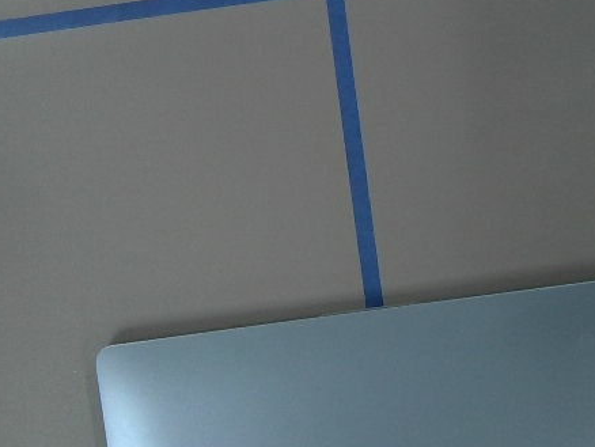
Input: Give me the range from the camera to the surface at column 550, row 340.
a. 90 mm
b. 344 mm
c. 46 mm
d. 176 mm
Output: b.
Input: quick q: the surface at column 208, row 233 under 600 mm from the cam?
a. No
b. Yes
Output: b.
Input: If I'm looking through this camera, how far away is the surface at column 120, row 294?
a. 354 mm
b. 187 mm
Output: a.
Input: Guess how far the surface at column 19, row 11 is from the lens.
a. 742 mm
b. 346 mm
c. 1590 mm
d. 3409 mm
Output: b.
Input: Depth estimate for the surface at column 580, row 148, please.
a. 243 mm
b. 345 mm
Output: b.
